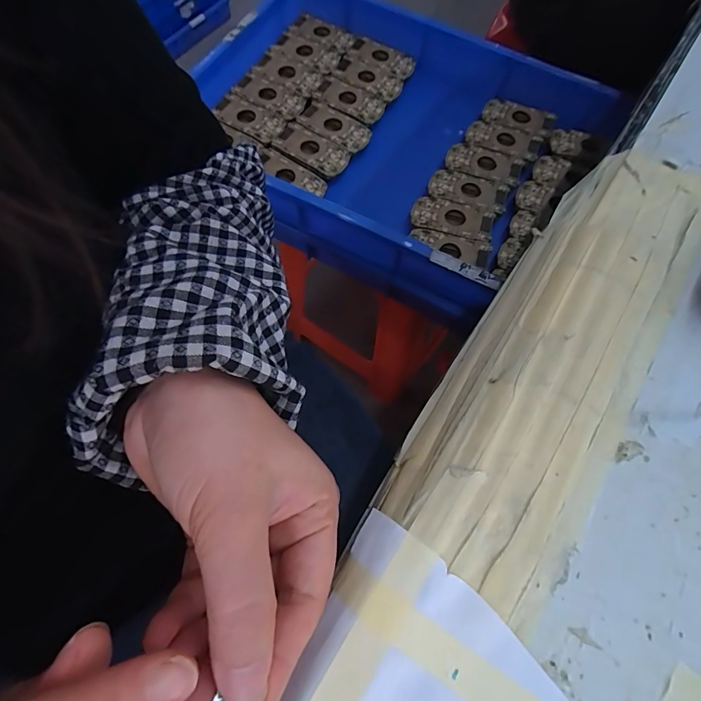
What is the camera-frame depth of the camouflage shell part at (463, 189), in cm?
50.1
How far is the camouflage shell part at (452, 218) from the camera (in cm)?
48.2
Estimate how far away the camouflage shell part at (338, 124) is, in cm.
53.4
